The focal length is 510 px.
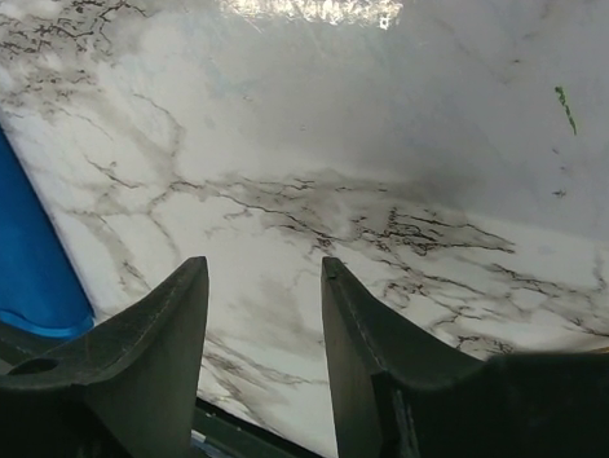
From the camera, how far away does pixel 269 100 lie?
6.38 inches

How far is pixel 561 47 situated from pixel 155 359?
4.30 inches

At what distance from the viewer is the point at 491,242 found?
0.522 feet

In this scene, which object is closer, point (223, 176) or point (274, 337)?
point (223, 176)

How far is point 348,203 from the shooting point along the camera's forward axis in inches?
6.93

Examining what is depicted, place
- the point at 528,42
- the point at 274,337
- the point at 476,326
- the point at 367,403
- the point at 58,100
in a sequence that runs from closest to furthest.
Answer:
the point at 367,403
the point at 528,42
the point at 476,326
the point at 58,100
the point at 274,337

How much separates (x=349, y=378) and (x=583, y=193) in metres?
0.088

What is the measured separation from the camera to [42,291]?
317 millimetres

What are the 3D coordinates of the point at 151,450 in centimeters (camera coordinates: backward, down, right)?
(-8.7, 3.7, -2.6)

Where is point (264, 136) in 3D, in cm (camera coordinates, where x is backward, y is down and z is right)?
(-17.3, -3.2, -1.4)

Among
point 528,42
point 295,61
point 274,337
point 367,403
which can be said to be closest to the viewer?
point 367,403

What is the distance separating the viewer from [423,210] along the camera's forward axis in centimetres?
16.3

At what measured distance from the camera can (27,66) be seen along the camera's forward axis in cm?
20.8

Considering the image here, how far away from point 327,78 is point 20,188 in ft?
0.656

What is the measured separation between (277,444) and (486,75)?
0.964ft

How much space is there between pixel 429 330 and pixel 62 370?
6.05 inches

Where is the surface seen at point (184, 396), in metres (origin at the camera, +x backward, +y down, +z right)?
(-0.112, 0.037, -0.027)

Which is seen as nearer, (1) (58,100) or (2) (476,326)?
(2) (476,326)

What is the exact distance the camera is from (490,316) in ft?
0.590

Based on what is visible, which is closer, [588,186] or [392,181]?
[588,186]

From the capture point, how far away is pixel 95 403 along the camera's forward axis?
61 millimetres

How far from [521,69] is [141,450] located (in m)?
0.115

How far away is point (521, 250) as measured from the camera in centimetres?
15.6
